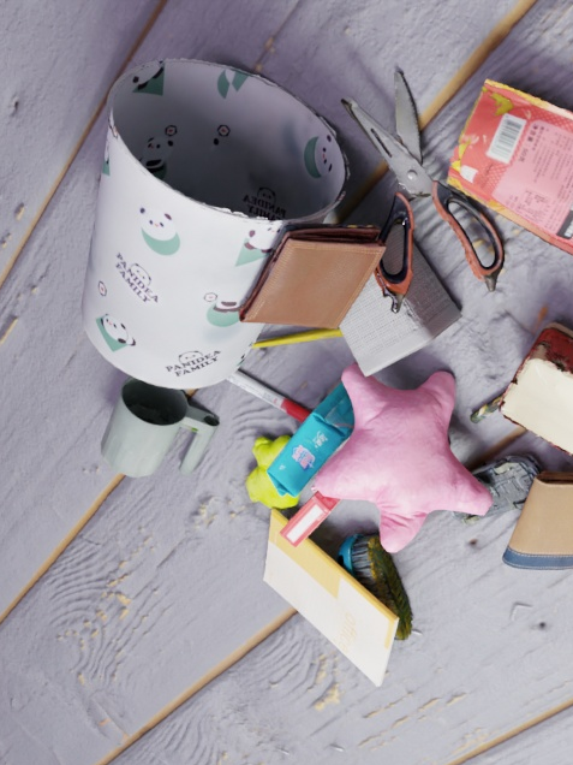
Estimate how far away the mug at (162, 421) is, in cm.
133.9
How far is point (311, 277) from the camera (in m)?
0.986
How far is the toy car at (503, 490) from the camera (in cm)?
115.9
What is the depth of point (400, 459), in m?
1.077
